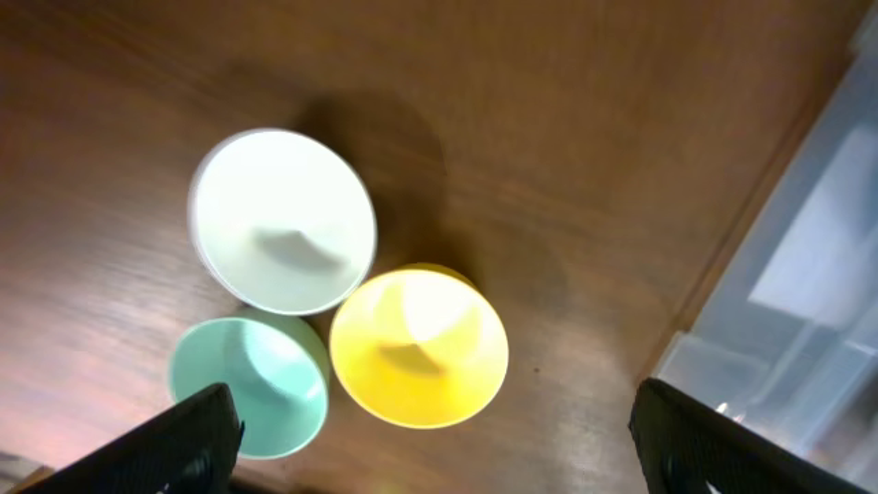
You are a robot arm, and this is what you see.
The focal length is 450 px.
Query: How far are you from the teal bowl at pixel (254, 350)? Measure from the fingertips. Report lengths in m.
Result: about 0.310 m
Query: lateral offset of the yellow bowl at pixel (419, 347) from the gripper fingers (m)?
Result: 0.017 m left
Query: How far ahead along the tool axis is the white bowl at pixel (281, 214) from the TCP (m)?
Result: about 0.230 m
Query: How far do I shift left or right to line up with the white bowl at pixel (281, 214) (m)?
Result: 0.116 m left
